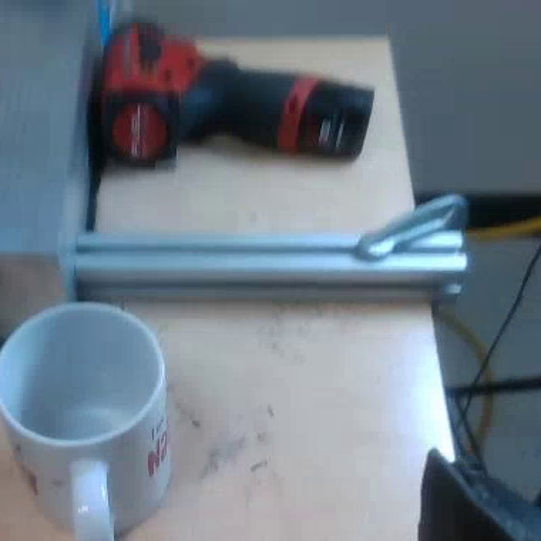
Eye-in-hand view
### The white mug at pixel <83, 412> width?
7.3cm

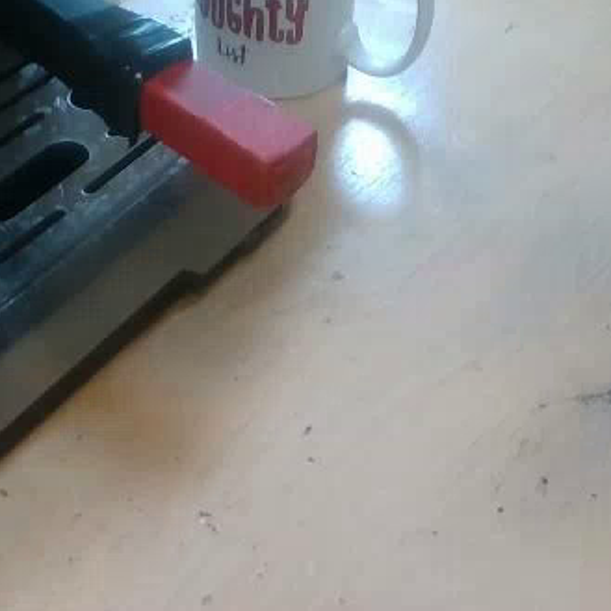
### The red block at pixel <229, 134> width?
2.6cm

